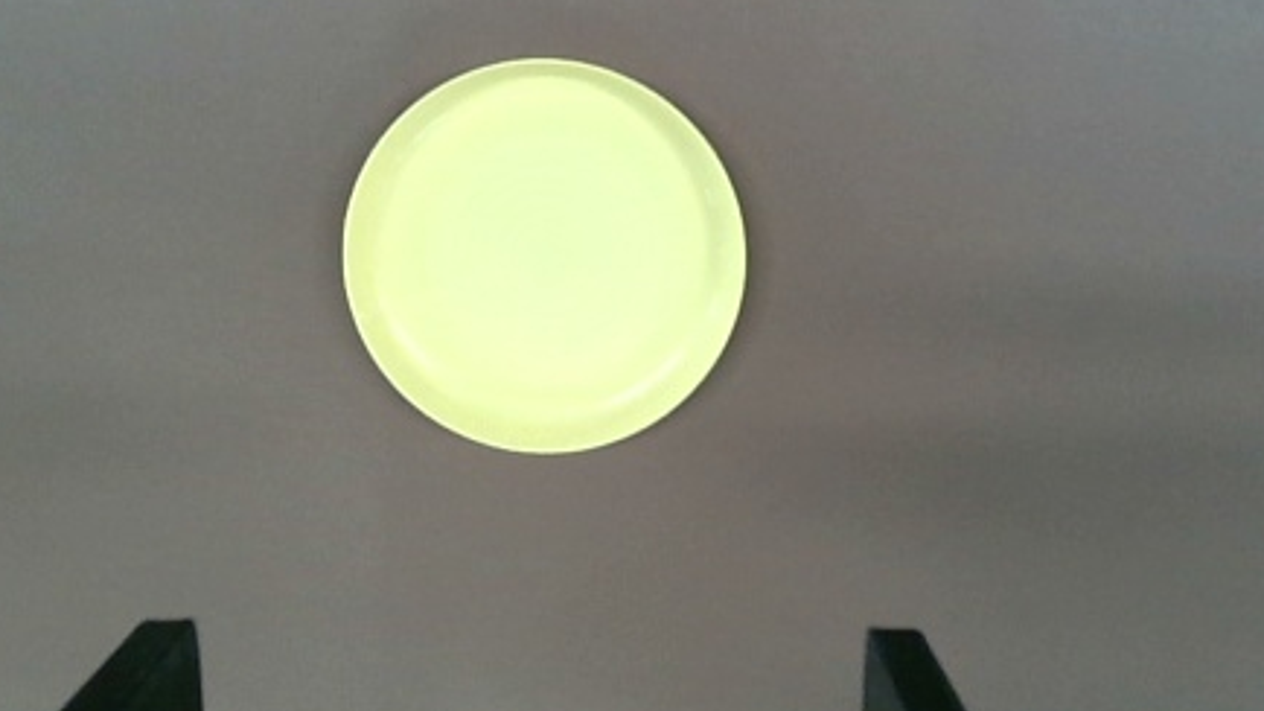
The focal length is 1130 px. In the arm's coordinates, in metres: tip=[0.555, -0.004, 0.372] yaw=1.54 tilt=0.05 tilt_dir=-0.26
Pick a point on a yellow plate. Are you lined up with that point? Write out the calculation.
Yellow plate: pixel (543, 257)
Spot straight below the gripper: (596, 244)
Offset right in the picture ≈ -0.025 m
Offset up in the picture ≈ -0.007 m
Picture right, in the arm's axes = (cos(yaw), sin(yaw)) = (cos(1.54), sin(1.54)) = (0.031, 1.000)
Picture up, in the arm's axes = (-sin(yaw), cos(yaw)) = (-1.000, 0.031)
Move = offset right × picture right + offset up × picture up = -0.025 × (0.031, 1.000) + (-0.007) × (-1.000, 0.031) = (0.006, -0.025) m
Goal = tip + move = (0.555, -0.004) + (0.006, -0.025) = (0.561, -0.029) m
Length of the move = √(0.006² + (-0.025)²) = 0.026 m
Lined up (within 0.02 m)? 0.026 ≥ 0.02, so no
